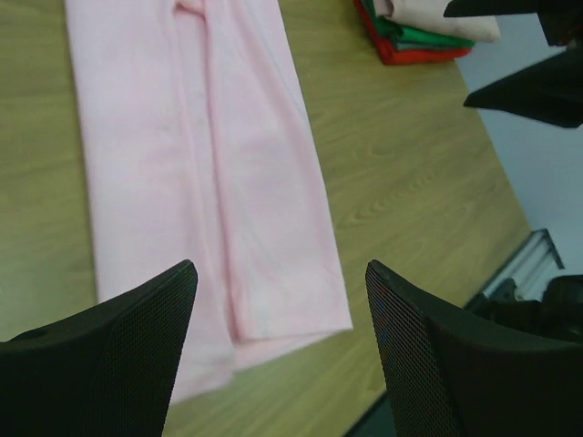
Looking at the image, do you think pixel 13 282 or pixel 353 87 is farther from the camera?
pixel 353 87

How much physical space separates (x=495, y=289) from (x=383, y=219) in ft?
0.860

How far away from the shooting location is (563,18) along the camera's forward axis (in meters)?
0.268

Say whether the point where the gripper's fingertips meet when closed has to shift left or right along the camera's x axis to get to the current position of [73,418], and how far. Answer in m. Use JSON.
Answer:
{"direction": "left", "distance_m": 0.037}

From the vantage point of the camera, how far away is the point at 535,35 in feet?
2.067

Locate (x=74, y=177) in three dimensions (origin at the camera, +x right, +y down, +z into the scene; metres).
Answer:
(-0.169, -0.035, 0.271)

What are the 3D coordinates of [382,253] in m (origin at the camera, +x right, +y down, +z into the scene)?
(0.110, 0.038, 0.447)

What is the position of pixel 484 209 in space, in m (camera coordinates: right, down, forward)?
(0.334, -0.023, 0.622)

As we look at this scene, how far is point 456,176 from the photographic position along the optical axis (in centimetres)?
59.7

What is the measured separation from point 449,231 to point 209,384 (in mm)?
422

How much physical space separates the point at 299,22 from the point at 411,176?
0.862 ft

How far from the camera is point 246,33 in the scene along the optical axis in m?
0.402

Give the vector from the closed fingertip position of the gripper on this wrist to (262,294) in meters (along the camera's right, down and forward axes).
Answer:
(-0.023, 0.049, 0.186)

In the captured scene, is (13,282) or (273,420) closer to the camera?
(13,282)

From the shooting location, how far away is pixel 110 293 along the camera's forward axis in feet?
0.861

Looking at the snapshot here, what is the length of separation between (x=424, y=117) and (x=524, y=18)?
0.281 metres

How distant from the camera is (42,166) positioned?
262 mm

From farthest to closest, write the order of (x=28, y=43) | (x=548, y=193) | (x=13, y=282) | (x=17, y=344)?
(x=548, y=193)
(x=28, y=43)
(x=13, y=282)
(x=17, y=344)

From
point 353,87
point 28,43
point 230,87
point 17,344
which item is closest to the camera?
point 17,344

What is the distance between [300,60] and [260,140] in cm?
14.6

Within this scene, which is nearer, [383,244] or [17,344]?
[17,344]

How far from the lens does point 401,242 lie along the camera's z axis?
0.473m

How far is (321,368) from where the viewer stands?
35.4 cm

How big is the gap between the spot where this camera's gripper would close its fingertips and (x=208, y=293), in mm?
174

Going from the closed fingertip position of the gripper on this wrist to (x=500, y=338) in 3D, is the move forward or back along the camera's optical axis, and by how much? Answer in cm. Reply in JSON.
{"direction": "back", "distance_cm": 8.0}

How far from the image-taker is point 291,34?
45.5cm

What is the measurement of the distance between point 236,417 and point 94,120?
0.271 metres
